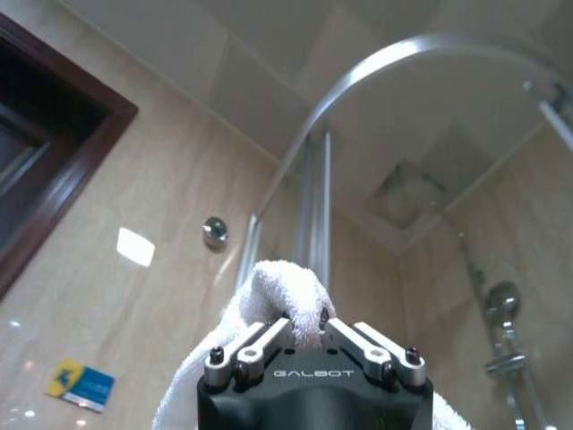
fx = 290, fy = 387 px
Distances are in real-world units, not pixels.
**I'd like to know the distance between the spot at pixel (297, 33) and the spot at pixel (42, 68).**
Approximately 952 millimeters.

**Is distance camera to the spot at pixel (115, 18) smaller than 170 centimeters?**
Yes.

